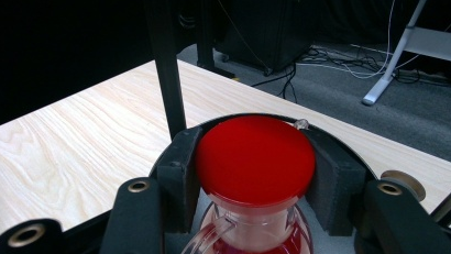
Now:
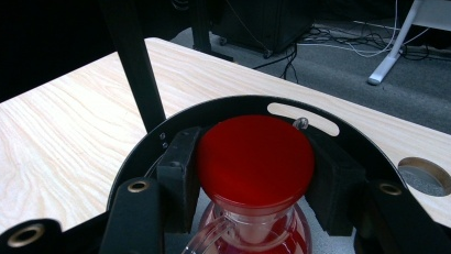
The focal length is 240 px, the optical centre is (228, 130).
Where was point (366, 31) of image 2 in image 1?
[361, 54]
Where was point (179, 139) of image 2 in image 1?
on the gripper
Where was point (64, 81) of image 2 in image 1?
[90, 93]
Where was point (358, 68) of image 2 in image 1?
[353, 89]
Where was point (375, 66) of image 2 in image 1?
[369, 87]
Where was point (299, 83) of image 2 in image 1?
[298, 101]
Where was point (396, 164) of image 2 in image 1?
[379, 175]
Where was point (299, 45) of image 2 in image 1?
[298, 65]
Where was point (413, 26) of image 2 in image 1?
[404, 52]
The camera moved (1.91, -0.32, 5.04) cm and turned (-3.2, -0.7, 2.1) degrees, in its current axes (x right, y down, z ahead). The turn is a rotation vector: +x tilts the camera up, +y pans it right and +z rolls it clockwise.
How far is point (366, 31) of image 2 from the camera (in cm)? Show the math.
Match in image 1: (361, 54)
Lens distortion: small
Without the rotation = (361, 54) rotated by (3.2, 0.7, -2.1) degrees = (364, 33)
Disparity in x = 364 - 366 = -2 px, too small to triangulate
Estimated depth ≈ 189.6 cm
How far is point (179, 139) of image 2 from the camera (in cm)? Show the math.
Match in image 1: it moves with the camera, so can't triangulate
Estimated depth ≈ 8.9 cm
